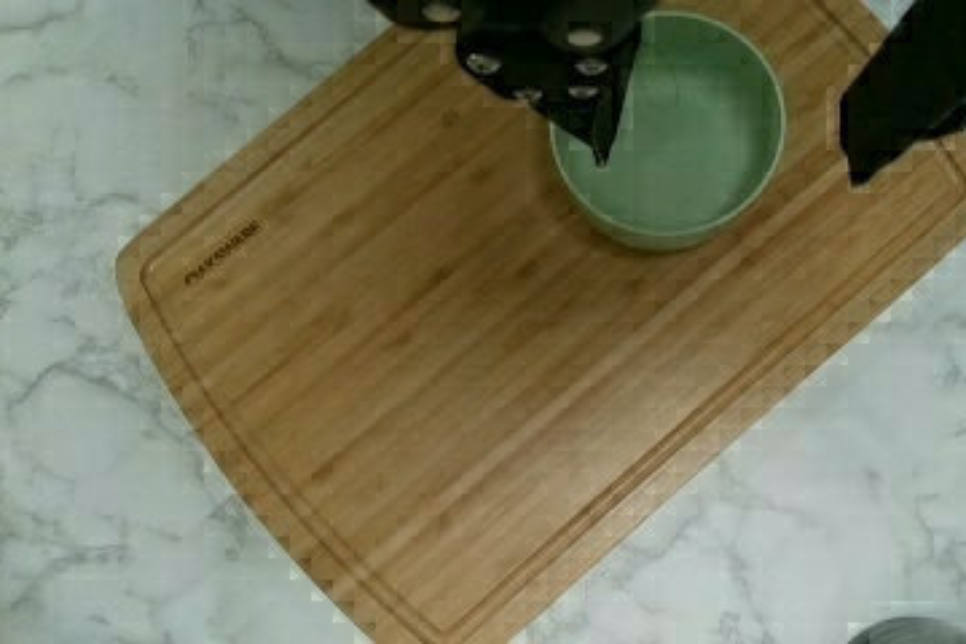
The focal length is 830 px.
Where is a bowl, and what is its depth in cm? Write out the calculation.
Position in the image: (674, 132)
Edge pixels: (597, 225), (753, 47)
Span in pixels = sqrt((753 - 597)**2 + (225 - 47)**2) = 237 px
Physical span ~ 12.1 cm
Depth = focal length * physical span / span in pixels = 830 * 12.1 / 237 = 42.4 cm
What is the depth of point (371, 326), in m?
0.443
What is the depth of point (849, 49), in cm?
46.3
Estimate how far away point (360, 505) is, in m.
0.428
